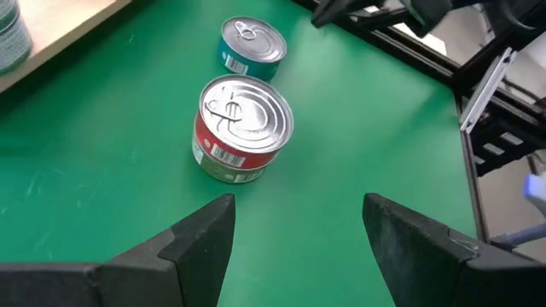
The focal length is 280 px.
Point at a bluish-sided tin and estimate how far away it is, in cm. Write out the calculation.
Position in the image: (252, 43)
Opposite edges: (221, 40), (284, 55)
Apparent span = √((284 - 221)² + (55 - 40)²) = 65 px
Physical span ≈ 8.0 cm
Distance from the camera = focal length × physical span / apparent span = 280 × 8.0 / 65 = 34.5 cm
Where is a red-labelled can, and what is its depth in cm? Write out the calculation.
Position in the image: (245, 118)
Opposite edges: (199, 111), (290, 134)
Apparent span = √((290 - 199)² + (134 - 111)²) = 94 px
Physical span ≈ 8.1 cm
Distance from the camera = focal length × physical span / apparent span = 280 × 8.1 / 94 = 24.1 cm
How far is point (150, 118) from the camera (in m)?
0.277
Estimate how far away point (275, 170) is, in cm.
29.8
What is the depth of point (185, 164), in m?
0.266
